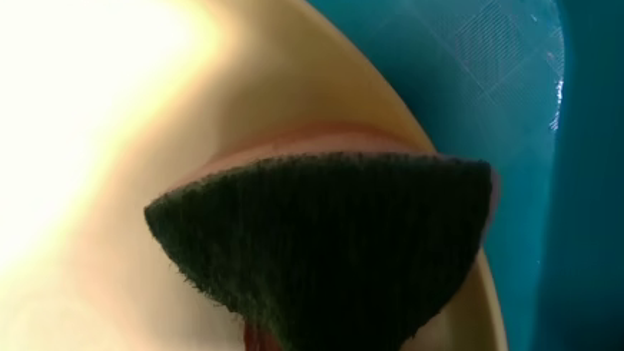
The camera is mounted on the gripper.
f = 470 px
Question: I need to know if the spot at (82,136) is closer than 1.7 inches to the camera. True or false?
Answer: False

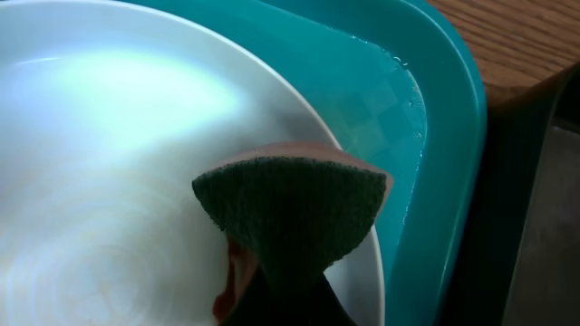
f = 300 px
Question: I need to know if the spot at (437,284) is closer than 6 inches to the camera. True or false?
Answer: True

